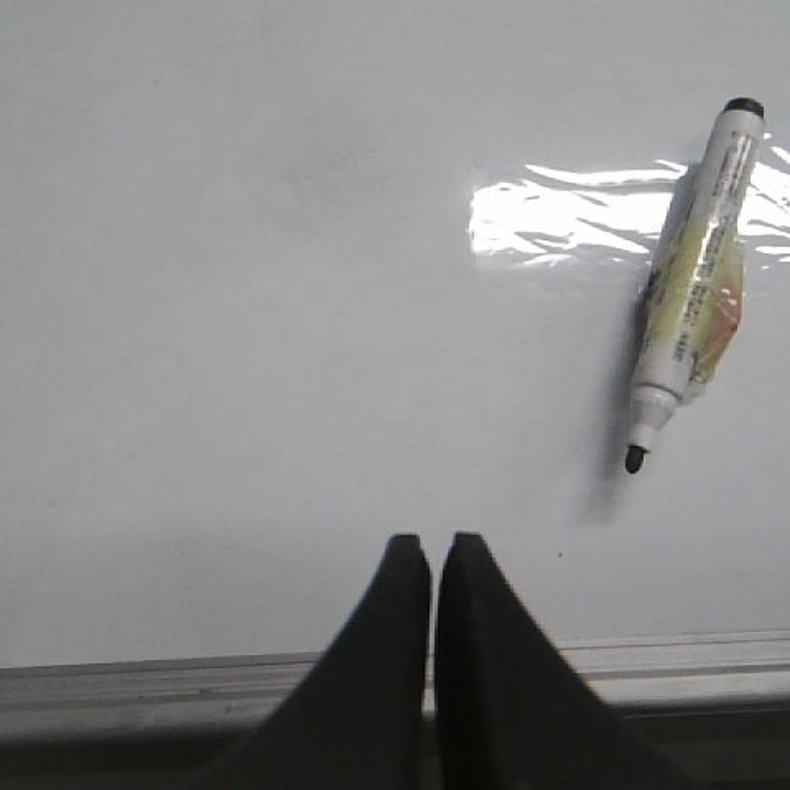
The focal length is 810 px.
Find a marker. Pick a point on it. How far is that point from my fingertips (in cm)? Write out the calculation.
Where the fingertips would meet: at (432, 593), depth ≈ 11.6 cm
Marker: at (692, 287), depth ≈ 24.2 cm
Ahead = object depth - fingertip depth = 24.2 - 11.6 = 12.6 cm
Right of the fingertips ≈ 7.7 cm
Down from the fingertips ≈ -5.5 cm
Distance = sqrt(ahead^2 + right^2 + down^2) = sqrt(12.6^2 + 7.7^2 + (-5.5)^2) = 15.8 cm
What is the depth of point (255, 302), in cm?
26.5
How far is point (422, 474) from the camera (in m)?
0.25
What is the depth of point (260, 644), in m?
0.23
